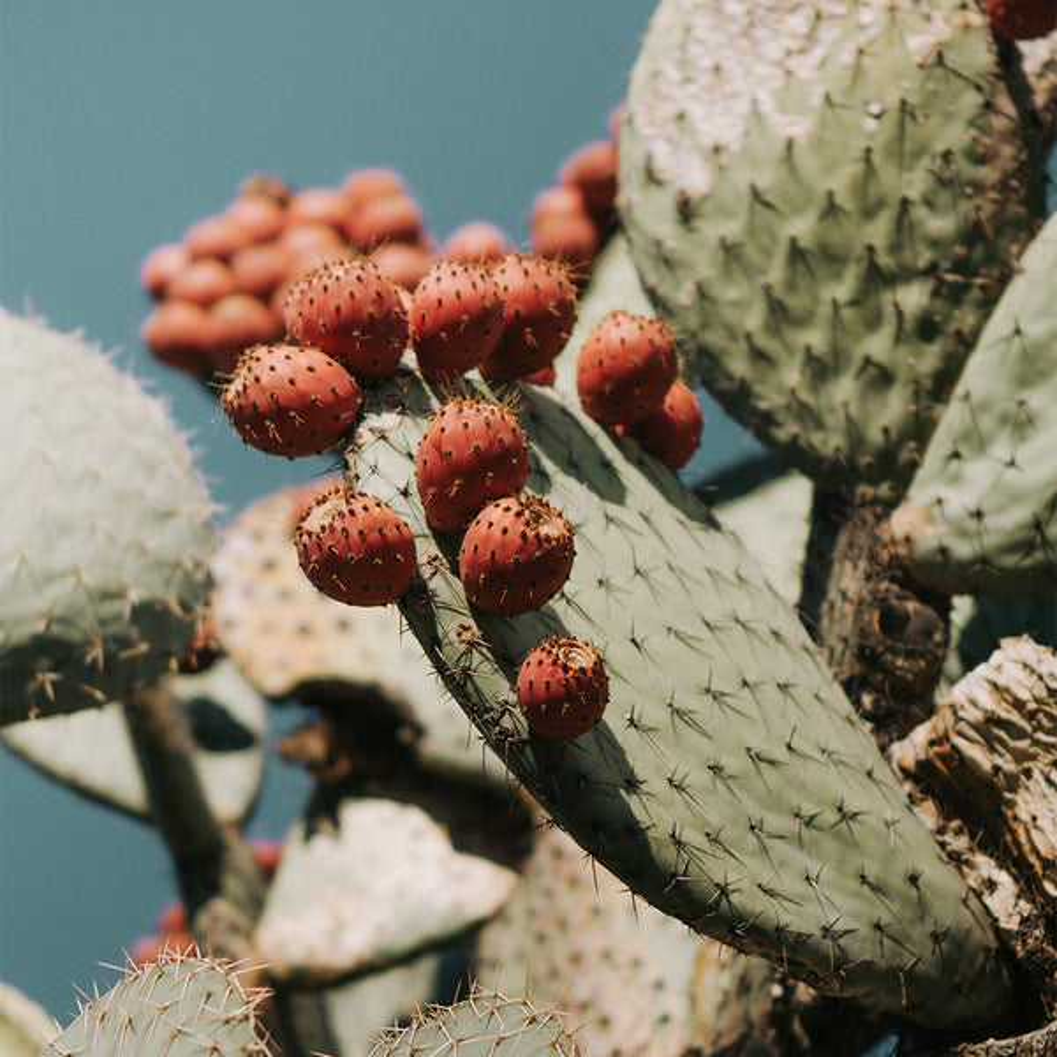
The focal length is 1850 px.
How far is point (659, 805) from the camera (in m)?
0.836
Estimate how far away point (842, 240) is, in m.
1.061
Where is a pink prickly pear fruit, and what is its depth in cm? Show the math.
Location: (291, 400)
Endpoints: (224, 391), (358, 409)
Span in pixels = sqrt((358 - 224)^2 + (409 - 391)^2) = 135 px
Real span: about 6.0 cm
Depth = focal length * real span / span in pixels = 1850 * 6.0 / 135 = 82.2 cm
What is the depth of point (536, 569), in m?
0.803
